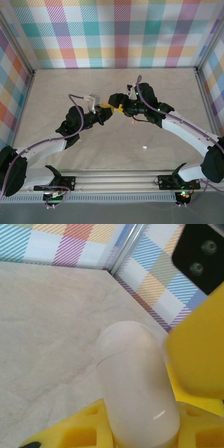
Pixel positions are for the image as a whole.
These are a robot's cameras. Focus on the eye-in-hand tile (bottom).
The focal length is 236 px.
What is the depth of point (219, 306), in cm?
4.9
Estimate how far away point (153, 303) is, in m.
0.82
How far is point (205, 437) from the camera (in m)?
0.07
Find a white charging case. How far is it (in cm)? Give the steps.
Position in the image: (134, 386)
Endpoints: (104, 400), (169, 382)
Size in pixels = √((169 − 104)² + (400 − 382)²) = 67 px
Real size ≈ 1.9 cm
Depth = focal length × real size / size in pixels = 236 × 1.9 / 67 = 6.7 cm
